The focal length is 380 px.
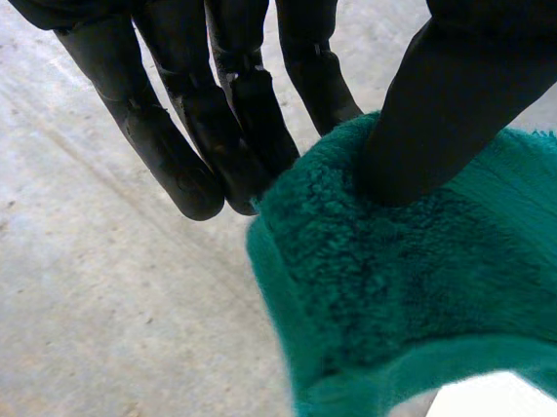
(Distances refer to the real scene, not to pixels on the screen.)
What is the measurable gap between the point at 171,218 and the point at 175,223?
0.45 inches

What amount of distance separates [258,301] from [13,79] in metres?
0.603

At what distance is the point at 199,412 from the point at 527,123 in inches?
43.42

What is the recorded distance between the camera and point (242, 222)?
28.07 inches

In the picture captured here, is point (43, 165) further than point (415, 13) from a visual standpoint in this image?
No

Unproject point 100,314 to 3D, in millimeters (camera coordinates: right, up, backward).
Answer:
(-284, -170, -616)

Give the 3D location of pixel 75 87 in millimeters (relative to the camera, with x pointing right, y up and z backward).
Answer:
(-382, 229, -736)

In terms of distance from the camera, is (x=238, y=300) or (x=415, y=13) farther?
(x=415, y=13)

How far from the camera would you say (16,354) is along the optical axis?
572mm

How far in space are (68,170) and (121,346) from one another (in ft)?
1.041

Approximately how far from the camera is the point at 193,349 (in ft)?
2.062

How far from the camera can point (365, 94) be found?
35.87 inches

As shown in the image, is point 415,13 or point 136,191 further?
point 415,13

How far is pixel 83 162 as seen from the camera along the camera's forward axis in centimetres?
69.3

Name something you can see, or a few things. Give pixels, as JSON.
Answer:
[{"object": "towel", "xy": [427, 294]}]

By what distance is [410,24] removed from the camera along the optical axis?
3.350 feet

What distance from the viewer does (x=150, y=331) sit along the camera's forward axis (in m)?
0.623

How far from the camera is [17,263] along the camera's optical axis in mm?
612
